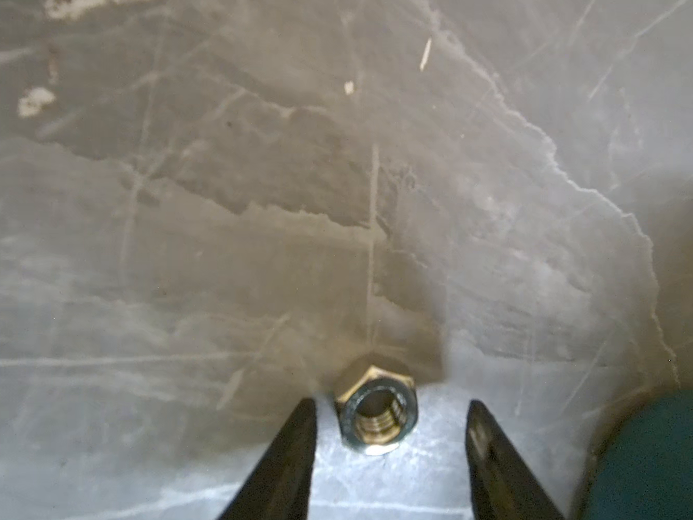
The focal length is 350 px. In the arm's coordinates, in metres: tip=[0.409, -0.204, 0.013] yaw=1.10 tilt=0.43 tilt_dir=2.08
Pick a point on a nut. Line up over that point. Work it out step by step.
Nut: at (373, 389)
Going straight down, the gripper lands at: (381, 410)
Gap right in the picture ≈ -0.002 m
Gap up in the picture ≈ 0.007 m
Picture right, in the arm's axes = (cos(yaw), sin(yaw)) = (cos(1.10), sin(1.10)) = (0.454, 0.891)
Picture up, in the arm's axes = (-sin(yaw), cos(yaw)) = (-0.891, 0.454)
Move = gap right · picture right + gap up · picture up = -0.002 · (0.454, 0.891) + 0.007 · (-0.891, 0.454) = (-0.007, 0.001) m
New position = tip + move = (0.409, -0.204) + (-0.007, 0.001) = (0.402, -0.203) m
Length of the move = √((-0.007)² + 0.001²) = 0.007 m
Lined up before the move (within 0.02 m)? 0.007 < 0.02, so yes
